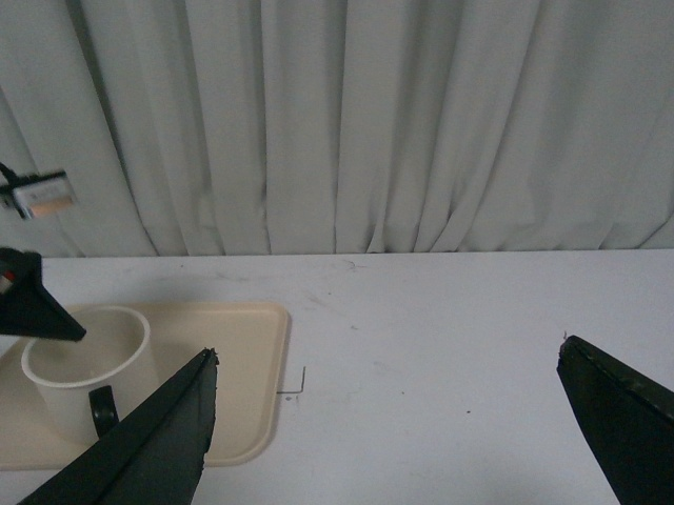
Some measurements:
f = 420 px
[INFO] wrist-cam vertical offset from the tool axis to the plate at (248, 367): down by 0.260 m
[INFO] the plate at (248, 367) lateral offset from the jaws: left by 0.105 m
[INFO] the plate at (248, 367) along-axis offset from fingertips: 0.256 m
